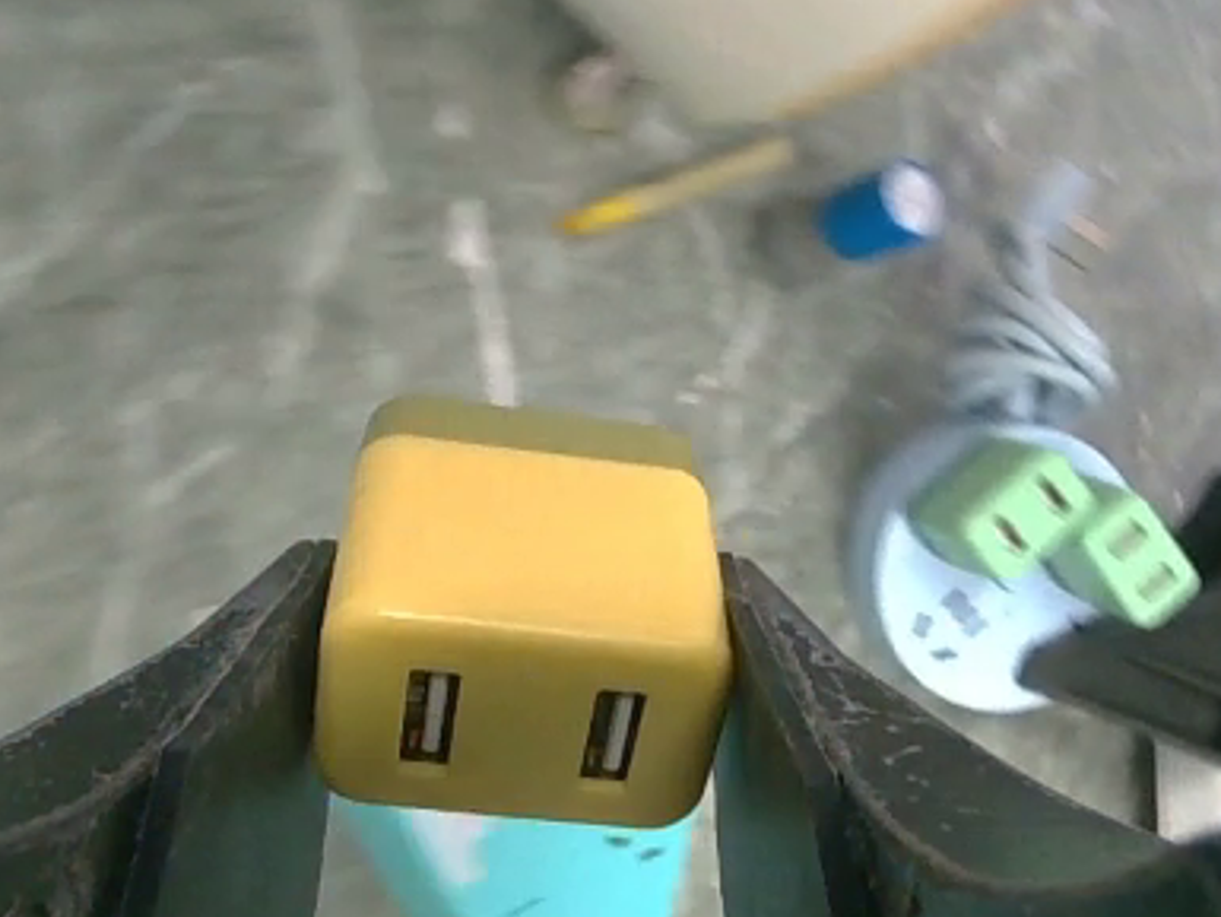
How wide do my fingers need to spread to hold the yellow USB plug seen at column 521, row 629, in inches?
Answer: 1.5 inches
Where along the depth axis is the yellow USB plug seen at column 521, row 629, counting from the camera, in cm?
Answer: 11.5 centimetres
